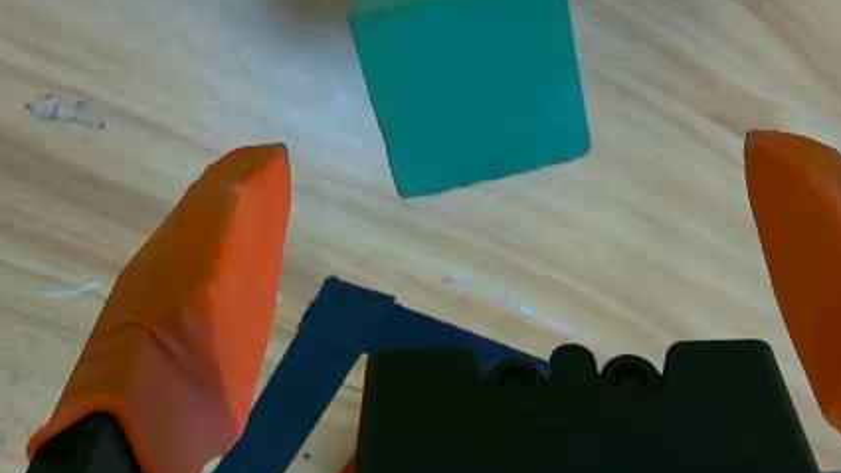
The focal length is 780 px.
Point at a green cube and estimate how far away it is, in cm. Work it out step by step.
Pixel: (462, 18)
Endpoints: (366, 84), (573, 37)
Apparent size = sqrt((573 - 366)^2 + (84 - 37)^2) = 212 px
Physical size: about 4.0 cm
Depth = focal length * physical size / apparent size = 780 * 4.0 / 212 = 14.7 cm
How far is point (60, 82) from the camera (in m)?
0.181
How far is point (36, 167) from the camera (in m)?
0.190
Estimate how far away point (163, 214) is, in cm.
19.9
